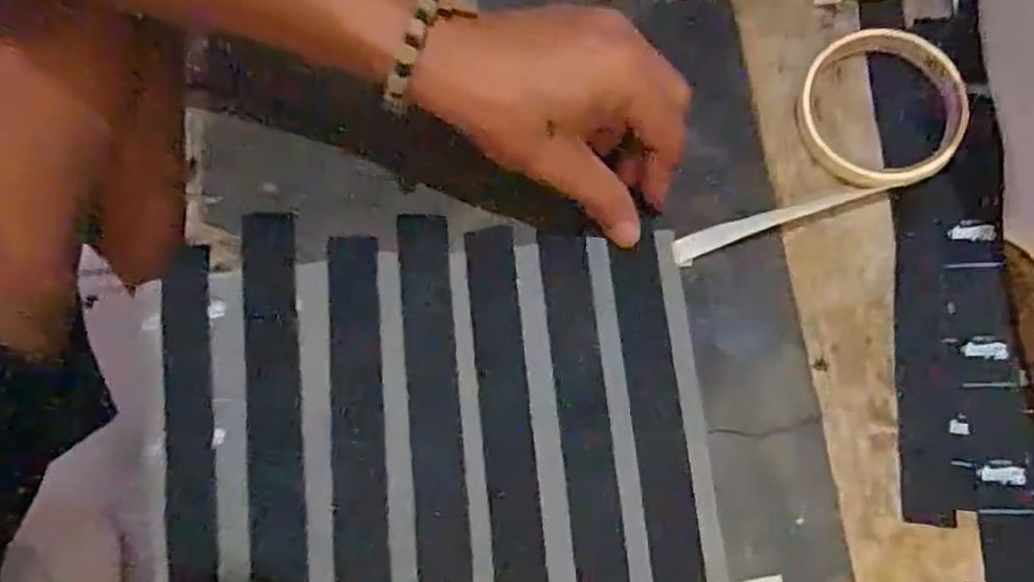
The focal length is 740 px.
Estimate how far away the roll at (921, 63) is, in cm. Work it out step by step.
Endpoints: (796, 110), (970, 110)
Actual span ≈ 9.4 cm
Span in the image = 970 - 796 = 174 px
Depth = focal length * actual span / span in the image = 740 * 9.4 / 174 = 40.0 cm
